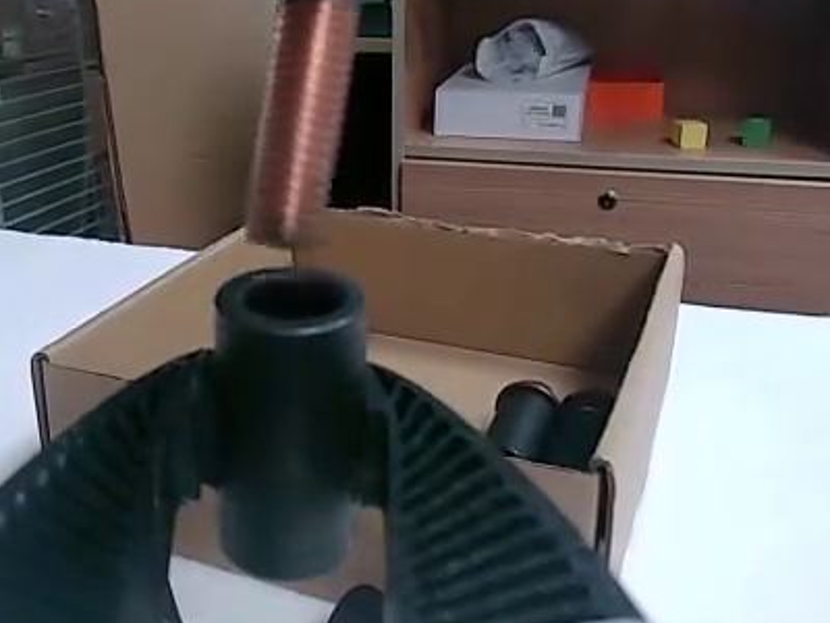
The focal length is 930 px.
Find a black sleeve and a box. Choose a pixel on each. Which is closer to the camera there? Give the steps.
Black sleeve: at (289, 443), depth ≈ 12.8 cm
Box: at (611, 349), depth ≈ 41.5 cm
Compare the depths: 12.8 < 41.5
Closer to the camera: black sleeve
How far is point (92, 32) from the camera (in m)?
1.471
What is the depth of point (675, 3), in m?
1.673
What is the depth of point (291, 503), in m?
0.132
